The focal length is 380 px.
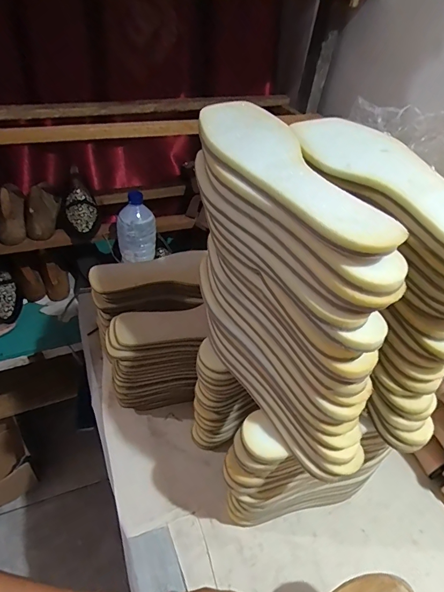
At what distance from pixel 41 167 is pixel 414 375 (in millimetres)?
1018

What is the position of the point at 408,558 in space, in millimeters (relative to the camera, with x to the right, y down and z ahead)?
(251, 353, 510)

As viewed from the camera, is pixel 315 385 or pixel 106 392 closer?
pixel 315 385

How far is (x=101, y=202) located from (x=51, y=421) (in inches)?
27.54

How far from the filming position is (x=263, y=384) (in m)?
0.371

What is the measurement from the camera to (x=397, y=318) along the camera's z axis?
13.53 inches

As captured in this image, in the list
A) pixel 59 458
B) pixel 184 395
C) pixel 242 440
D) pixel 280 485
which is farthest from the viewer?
pixel 59 458

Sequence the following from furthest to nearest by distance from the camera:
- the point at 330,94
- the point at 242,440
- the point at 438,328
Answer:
the point at 330,94
the point at 242,440
the point at 438,328

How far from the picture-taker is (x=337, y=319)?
26.9cm

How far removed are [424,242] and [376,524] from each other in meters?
0.442

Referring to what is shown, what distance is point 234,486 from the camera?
0.413m

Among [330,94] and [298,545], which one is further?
[330,94]

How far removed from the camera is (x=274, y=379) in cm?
36.3

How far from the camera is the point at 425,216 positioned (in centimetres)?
29.0

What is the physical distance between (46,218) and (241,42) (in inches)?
25.17

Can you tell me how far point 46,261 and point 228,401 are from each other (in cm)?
69.1

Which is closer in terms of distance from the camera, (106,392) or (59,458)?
(106,392)

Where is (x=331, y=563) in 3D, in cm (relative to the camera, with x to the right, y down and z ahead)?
(14.2, 34.9, 49.5)

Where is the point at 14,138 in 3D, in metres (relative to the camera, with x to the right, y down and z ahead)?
(-0.353, -0.269, 0.646)

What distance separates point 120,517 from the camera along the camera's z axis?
20.15 inches

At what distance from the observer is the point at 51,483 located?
3.813 feet

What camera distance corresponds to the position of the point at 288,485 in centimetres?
43.4

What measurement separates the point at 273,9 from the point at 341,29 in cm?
18.9
